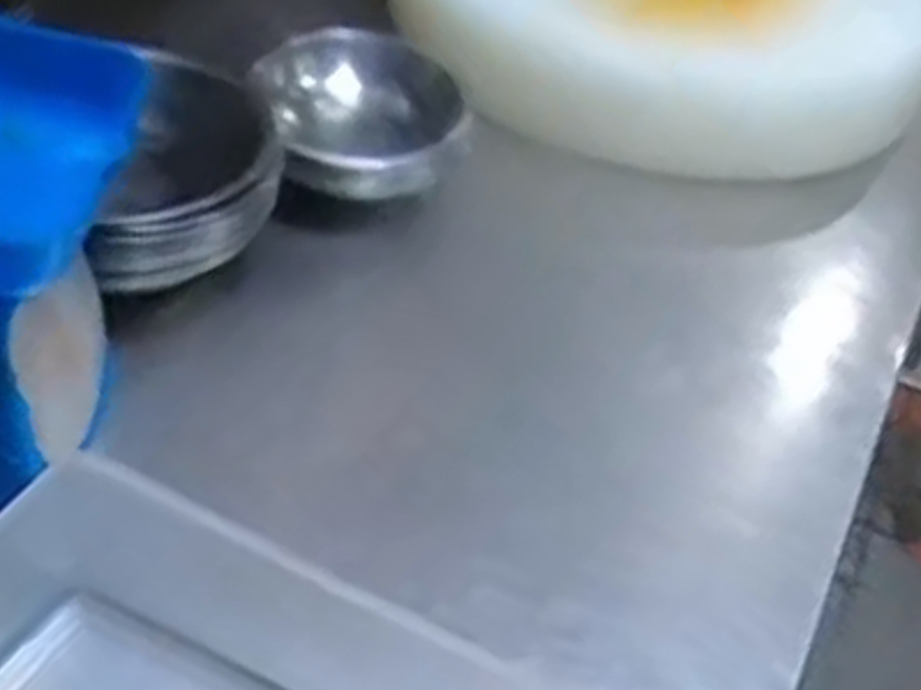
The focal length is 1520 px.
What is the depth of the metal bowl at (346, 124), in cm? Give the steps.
Edge pixels: (273, 114), (470, 114)
Actual size ≈ 13.7 cm
Size in the image = 470 − 273 = 197 px
Distance from the camera = focal length × actual size / size in the image = 1520 × 13.7 / 197 = 105.7 cm
